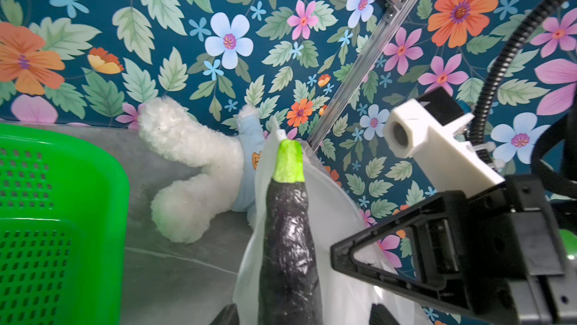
Query: Would the gripper still be short of the green perforated plastic basket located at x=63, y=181 after advancing 30 centimetres in the direction it points?
A) No B) Yes
Result: A)
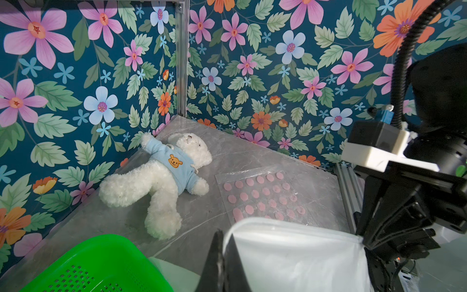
Query: Would the gripper still be short of the blue shirt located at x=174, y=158 after advancing 20 centimetres in the direction it points?
A) Yes B) No
Result: A)
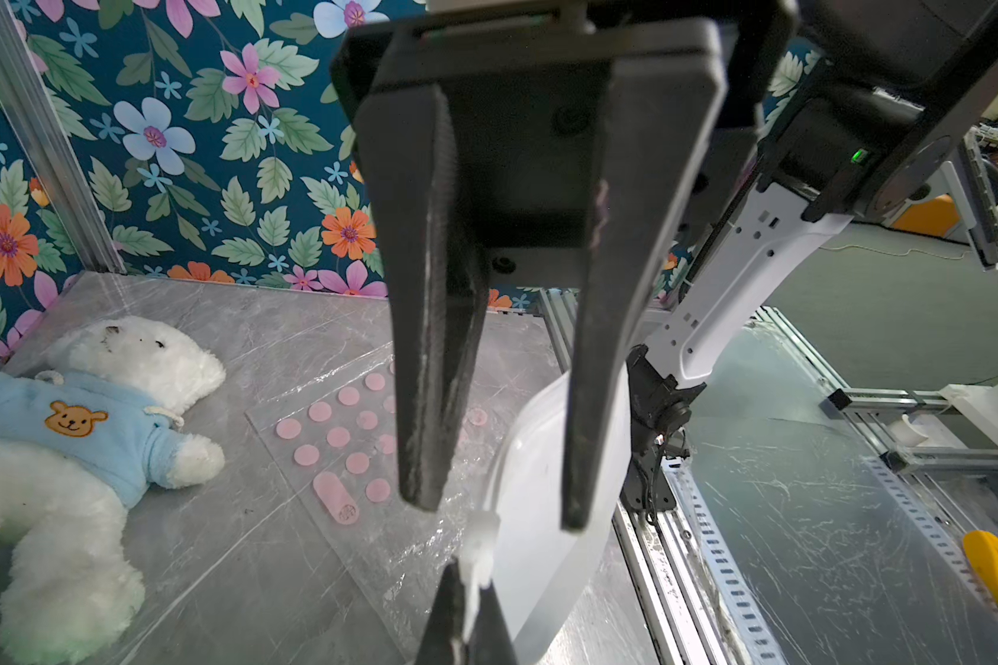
Query: Would the gripper still be short of the white bear after advancing 31 centimetres in the direction it points?
A) No B) Yes
Result: A)
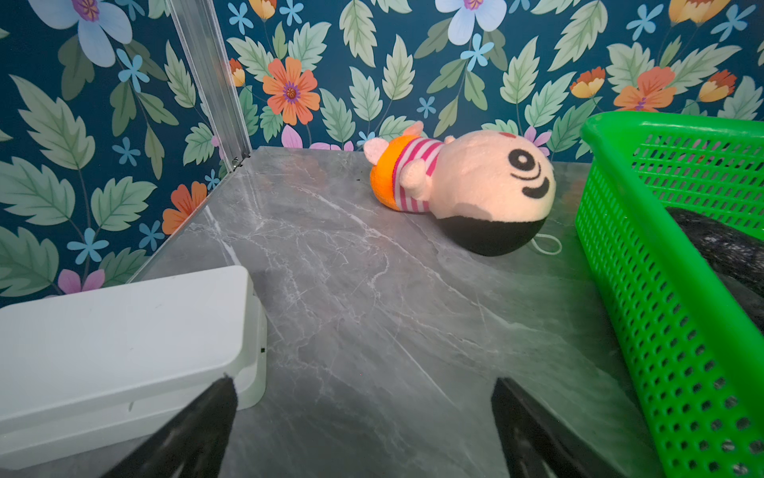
Query: Would the gripper still be short of the green perforated plastic basket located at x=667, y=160 after advancing 43 centimetres in the direction it points?
A) No B) Yes
Result: A)
